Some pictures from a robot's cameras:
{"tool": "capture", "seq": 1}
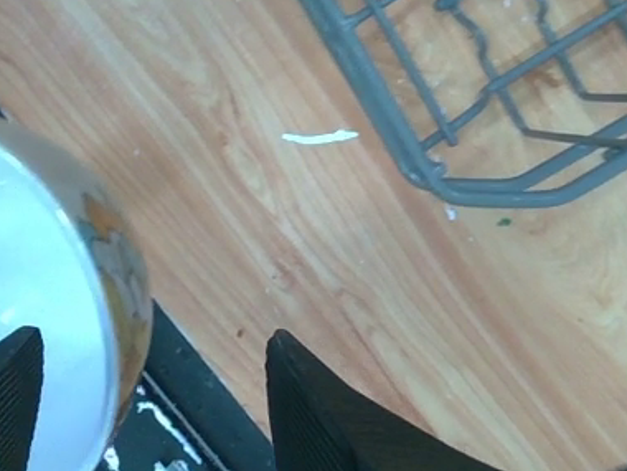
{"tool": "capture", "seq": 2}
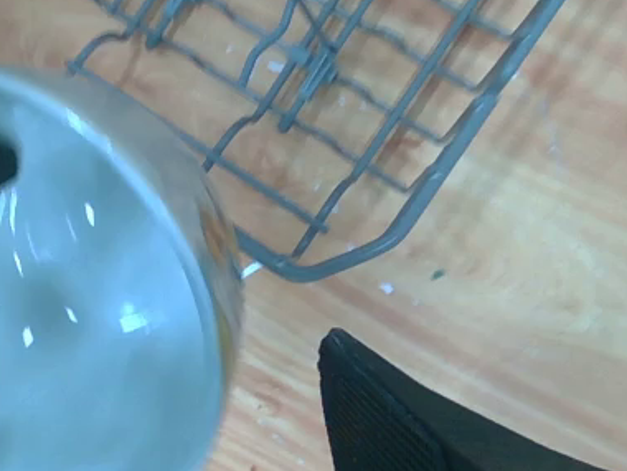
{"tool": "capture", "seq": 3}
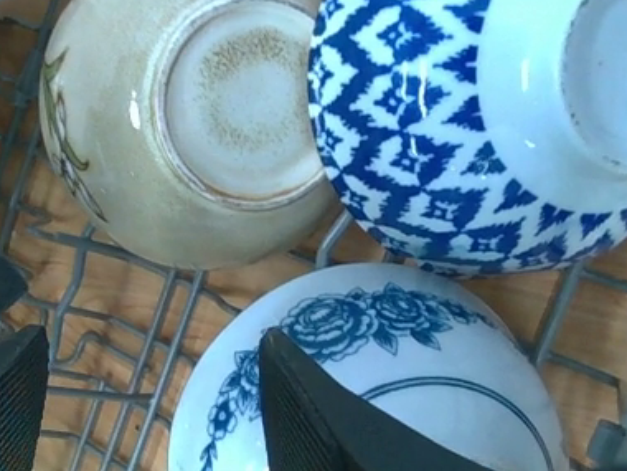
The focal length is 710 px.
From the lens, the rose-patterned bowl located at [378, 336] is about one hundred eighty-four millimetres away.
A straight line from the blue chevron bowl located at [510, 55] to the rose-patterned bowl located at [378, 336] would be seventy-two millimetres long.
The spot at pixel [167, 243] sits two hundred thirteen millimetres from the camera.
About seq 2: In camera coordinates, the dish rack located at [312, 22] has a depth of three hundred sixty-four millimetres.
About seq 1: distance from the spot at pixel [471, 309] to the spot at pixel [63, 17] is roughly two hundred thirty-seven millimetres
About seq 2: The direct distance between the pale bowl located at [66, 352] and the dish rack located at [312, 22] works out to two hundred thirty-one millimetres.
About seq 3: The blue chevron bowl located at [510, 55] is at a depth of one hundred sixty-six millimetres.
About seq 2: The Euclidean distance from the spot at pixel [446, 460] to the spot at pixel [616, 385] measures three hundred six millimetres.
